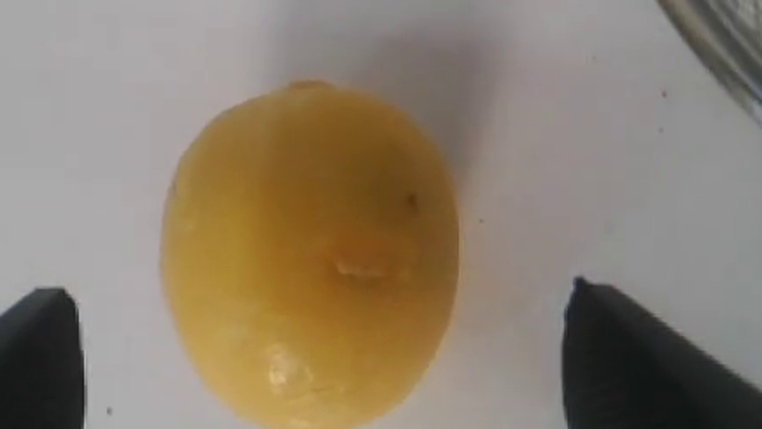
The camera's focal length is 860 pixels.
Do you know how wide the lemon at <312, 256> is? Tell me briefly.
Answer: The lemon at <312, 256>: about 2.3 inches.
Who's closer to the camera, the lemon at <312, 256> or the basket at <694, 23>? Tell me briefly.
Answer: The basket, it seems.
